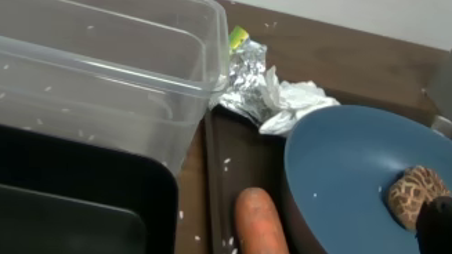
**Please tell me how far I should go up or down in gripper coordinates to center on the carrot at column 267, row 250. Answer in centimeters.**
14.4 down

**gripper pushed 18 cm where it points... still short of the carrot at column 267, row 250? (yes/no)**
no

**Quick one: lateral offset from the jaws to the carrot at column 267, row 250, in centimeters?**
3.5 to the right

